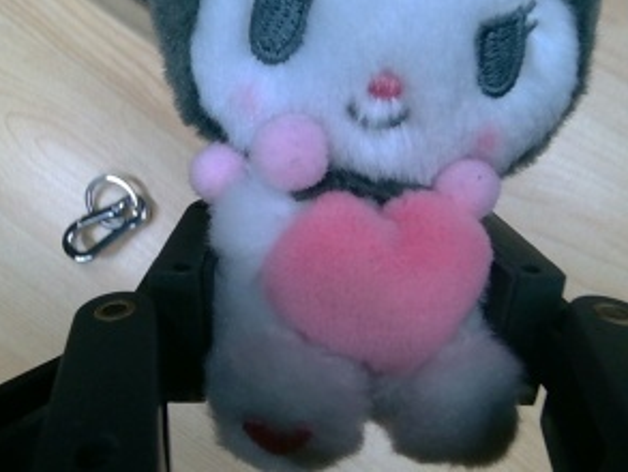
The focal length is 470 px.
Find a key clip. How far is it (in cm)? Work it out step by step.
Pixel: (121, 217)
Opposite edges: (66, 253), (131, 187)
Size in pixels = √((131 − 66)² + (253 − 187)²) = 93 px
Actual size ≈ 4.7 cm
Distance from the camera = focal length × actual size / size in pixels = 470 × 4.7 / 93 = 23.8 cm
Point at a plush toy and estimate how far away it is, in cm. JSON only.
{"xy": [376, 76], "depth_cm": 6.4}
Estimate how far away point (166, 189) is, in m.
0.25
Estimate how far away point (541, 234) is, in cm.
24.5
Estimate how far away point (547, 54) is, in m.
0.06
